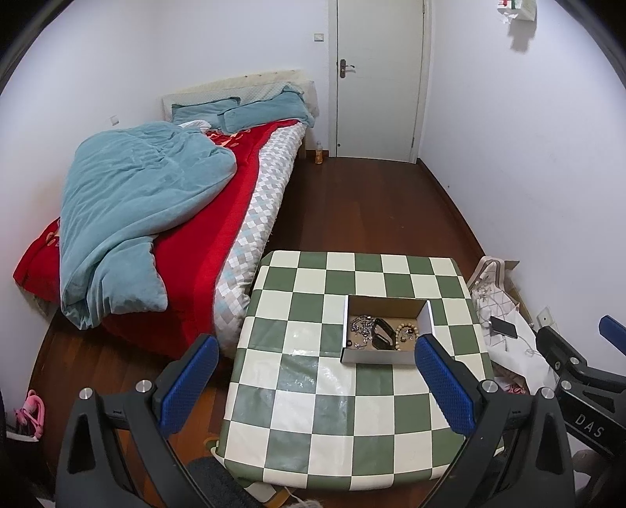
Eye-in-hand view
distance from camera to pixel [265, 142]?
Maybe 1257 mm.
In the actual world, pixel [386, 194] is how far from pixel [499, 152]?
941 mm or so.
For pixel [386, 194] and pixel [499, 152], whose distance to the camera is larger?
Pixel [386, 194], it's more distant.
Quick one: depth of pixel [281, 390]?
The camera is 397 mm from pixel [281, 390].
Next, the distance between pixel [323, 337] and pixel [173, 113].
About 2551 mm apart.
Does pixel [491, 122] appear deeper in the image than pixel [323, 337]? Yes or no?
Yes.
